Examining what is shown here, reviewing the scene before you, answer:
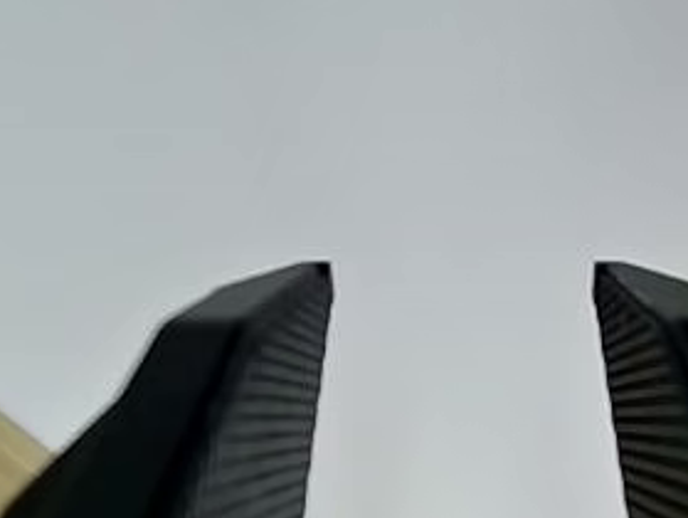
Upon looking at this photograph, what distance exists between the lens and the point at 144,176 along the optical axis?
57.2cm

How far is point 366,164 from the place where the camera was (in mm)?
615

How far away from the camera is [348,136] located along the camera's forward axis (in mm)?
608

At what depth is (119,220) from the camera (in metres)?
0.573

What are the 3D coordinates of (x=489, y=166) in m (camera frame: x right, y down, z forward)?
(0.128, -0.081, 0.644)

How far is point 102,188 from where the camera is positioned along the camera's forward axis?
0.566 meters

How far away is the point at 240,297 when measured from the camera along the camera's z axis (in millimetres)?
84

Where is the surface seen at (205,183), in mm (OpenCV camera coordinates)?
(-106, -59, 585)

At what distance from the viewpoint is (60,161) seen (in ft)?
1.823

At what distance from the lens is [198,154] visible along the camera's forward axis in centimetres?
58.0

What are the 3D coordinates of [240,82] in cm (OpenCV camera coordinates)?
(-7.9, -13.7, 57.9)

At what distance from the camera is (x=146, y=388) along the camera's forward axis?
68 millimetres
